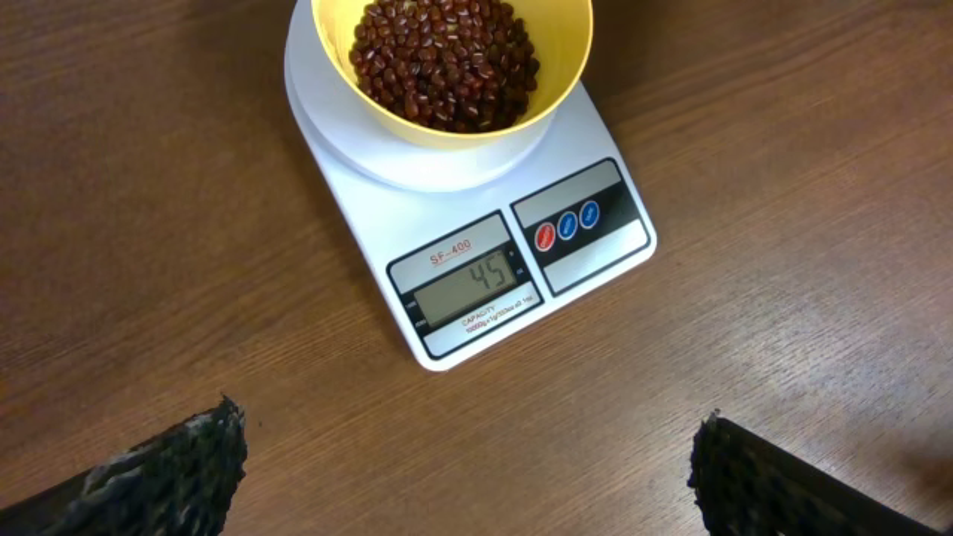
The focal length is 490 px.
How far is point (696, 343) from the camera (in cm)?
28.9
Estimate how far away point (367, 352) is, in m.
0.258
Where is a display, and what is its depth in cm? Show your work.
Position in the image: (484, 277)
Opposite edges: (422, 309), (508, 265)
Span in the image = √((508 - 422)² + (309 - 265)²) = 97 px
Physical span ≈ 5.1 cm
Distance = focal length × physical span / span in the image = 490 × 5.1 / 97 = 25.8 cm
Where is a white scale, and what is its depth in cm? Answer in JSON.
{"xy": [498, 225], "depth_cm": 25.7}
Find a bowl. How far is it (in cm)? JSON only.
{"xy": [560, 49], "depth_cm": 23.1}
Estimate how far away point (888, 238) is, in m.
0.321
